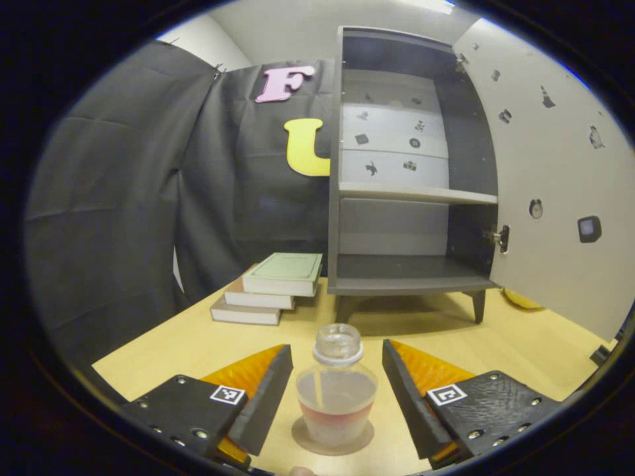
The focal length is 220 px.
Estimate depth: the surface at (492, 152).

35.2 centimeters

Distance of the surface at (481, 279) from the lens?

38.9 centimeters

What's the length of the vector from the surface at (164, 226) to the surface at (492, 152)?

127.1 centimeters

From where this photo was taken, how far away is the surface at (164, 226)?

81.5 centimeters

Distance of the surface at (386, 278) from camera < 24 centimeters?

no

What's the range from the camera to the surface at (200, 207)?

94.9 centimeters

